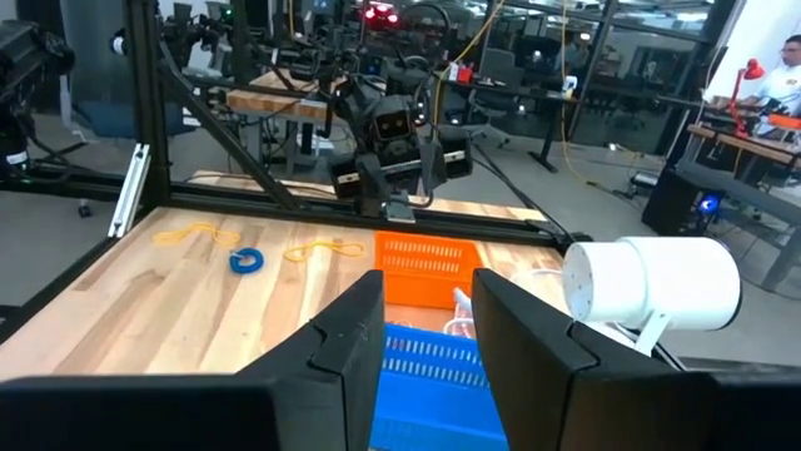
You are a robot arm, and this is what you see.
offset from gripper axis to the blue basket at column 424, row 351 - 16mm right, 217mm down
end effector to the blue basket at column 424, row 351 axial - 257mm
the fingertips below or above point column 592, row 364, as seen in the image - above
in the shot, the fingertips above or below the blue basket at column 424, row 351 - above
